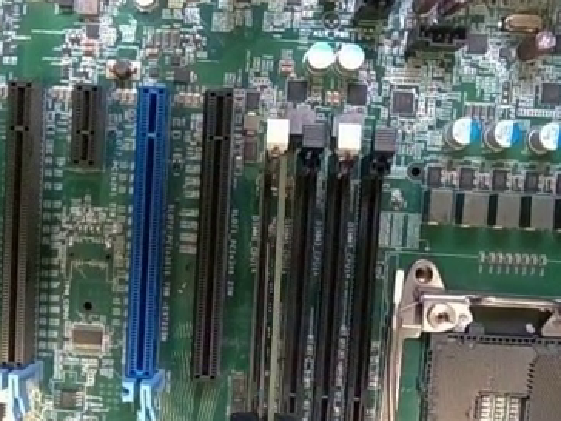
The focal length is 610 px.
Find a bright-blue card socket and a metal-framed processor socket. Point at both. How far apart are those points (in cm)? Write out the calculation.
Bright-blue card socket: at (145, 239), depth ~ 18.7 cm
Metal-framed processor socket: at (503, 401), depth ~ 19.4 cm
Difference across the image ~ 12.5 cm
Depth difference = 19.4 - 18.7 = 0.7 cm
Straight-line distance = sqrt(difference across the image**2 + depth difference**2) = sqrt(12.5**2 + 0.7**2) = 12.5 cm
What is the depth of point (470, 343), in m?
0.192
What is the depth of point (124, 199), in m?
0.195
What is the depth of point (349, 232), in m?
0.192
